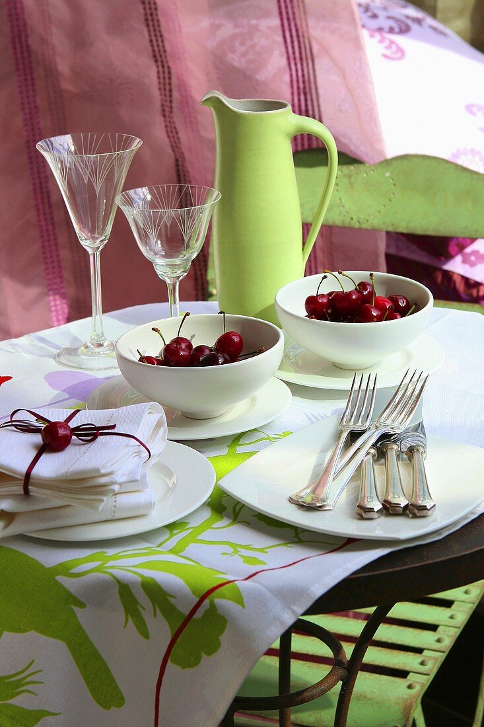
<question>2in: is the green ceramic pitcher wider than that? Return a boolean.</question>
<answer>true</answer>
<question>Estimate the physical length of the tall etched wine glass seen at <91, 218> from the picture. I need it in inches.</question>
<answer>8.8in</answer>
<question>Which spans more at its longest, the white bowl of cherries seen at <201, 361> or the white saucer under bowl seen at <201, 427>?</question>
<answer>the white saucer under bowl</answer>
<question>Which lies at the greater depth: the white bowl of cherries seen at <201, 361> or the tall etched wine glass seen at <91, 218>?</question>
<answer>the tall etched wine glass</answer>
<question>Estimate how far from the lens the silver fork seen at <375, 430> is. I need it in inches.</question>
<answer>36.1in</answer>
